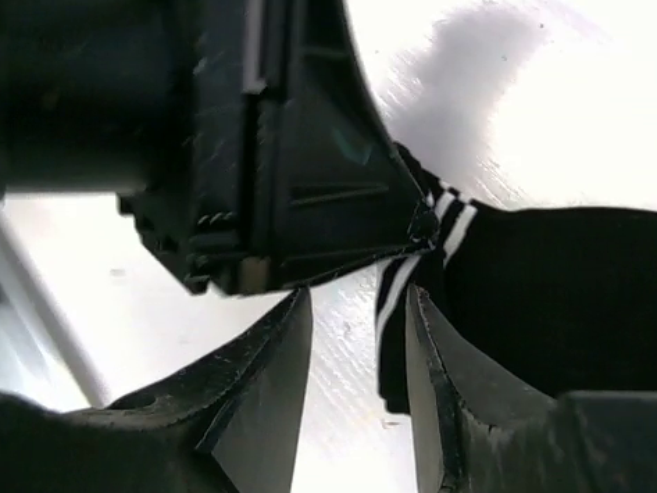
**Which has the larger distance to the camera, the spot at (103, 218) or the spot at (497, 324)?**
The spot at (103, 218)

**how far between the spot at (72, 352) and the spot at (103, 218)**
2.9 in

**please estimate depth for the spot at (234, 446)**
3.0 in

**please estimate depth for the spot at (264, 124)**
4.8 in

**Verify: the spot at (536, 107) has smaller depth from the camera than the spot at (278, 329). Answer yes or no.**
No

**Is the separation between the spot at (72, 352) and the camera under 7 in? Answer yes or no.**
No

